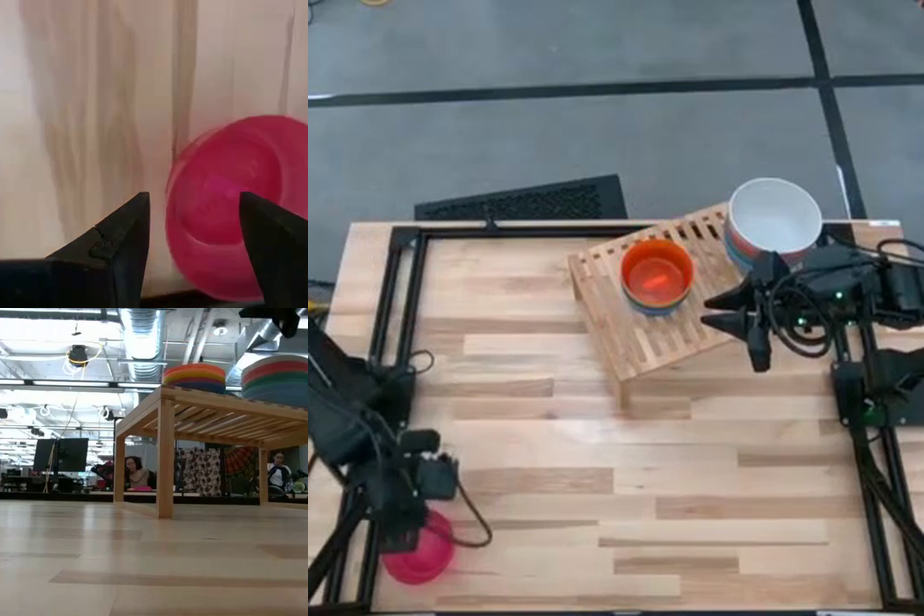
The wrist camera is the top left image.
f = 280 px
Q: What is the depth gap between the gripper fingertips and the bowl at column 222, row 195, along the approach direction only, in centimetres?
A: 10.6 cm.
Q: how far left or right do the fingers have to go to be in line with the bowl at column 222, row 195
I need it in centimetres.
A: Right by 3.2 cm.
